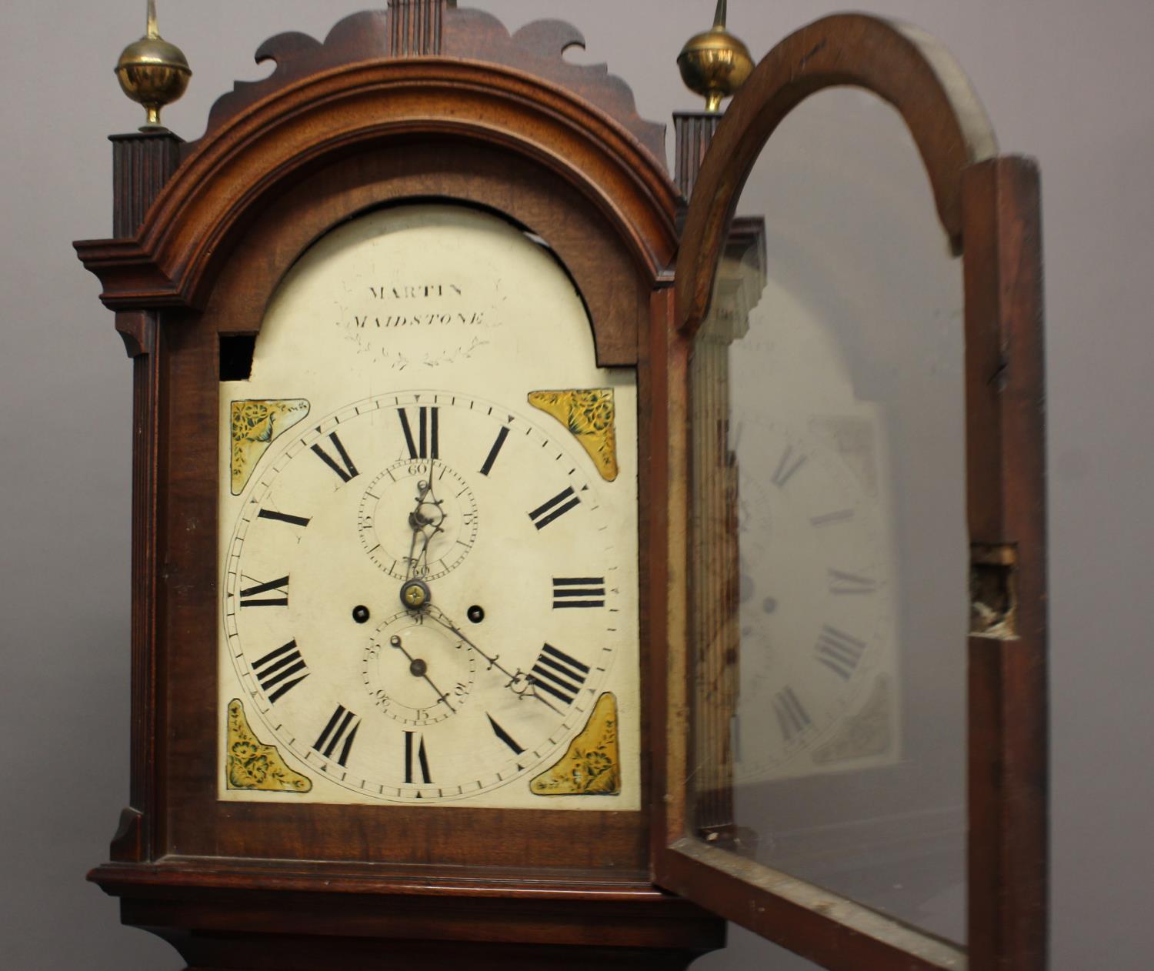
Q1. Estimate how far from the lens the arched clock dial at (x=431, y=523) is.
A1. Looking through the camera, the arched clock dial at (x=431, y=523) is about 158.3 cm away.

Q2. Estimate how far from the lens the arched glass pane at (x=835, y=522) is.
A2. Looking through the camera, the arched glass pane at (x=835, y=522) is about 133.0 cm away.

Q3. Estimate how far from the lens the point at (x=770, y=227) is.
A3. Looking through the camera, the point at (x=770, y=227) is about 140.9 cm away.

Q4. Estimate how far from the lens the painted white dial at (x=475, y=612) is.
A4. Looking through the camera, the painted white dial at (x=475, y=612) is about 157.6 cm away.

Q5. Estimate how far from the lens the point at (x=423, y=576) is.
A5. Looking through the camera, the point at (x=423, y=576) is about 158.2 cm away.

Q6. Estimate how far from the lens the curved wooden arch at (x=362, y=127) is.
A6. Looking through the camera, the curved wooden arch at (x=362, y=127) is about 158.1 cm away.

